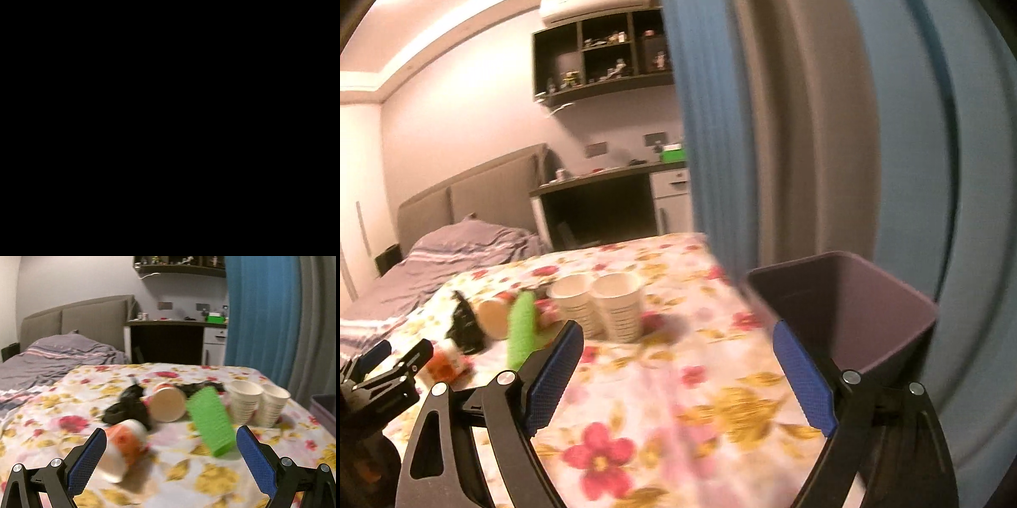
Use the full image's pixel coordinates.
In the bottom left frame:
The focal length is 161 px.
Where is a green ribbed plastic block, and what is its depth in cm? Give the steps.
Location: (211, 421)
Edge pixels: (196, 430), (228, 414)
Span in pixels = sqrt((228 - 196)**2 + (430 - 414)**2) = 36 px
Actual span ~ 5.8 cm
Distance = focal length * actual span / span in pixels = 161 * 5.8 / 36 = 25.9 cm
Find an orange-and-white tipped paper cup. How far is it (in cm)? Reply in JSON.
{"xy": [123, 449], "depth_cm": 17.8}
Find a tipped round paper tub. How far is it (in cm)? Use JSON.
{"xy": [168, 405], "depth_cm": 30.3}
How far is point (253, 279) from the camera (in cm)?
77.1
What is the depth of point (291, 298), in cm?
45.7
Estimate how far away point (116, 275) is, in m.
1.523
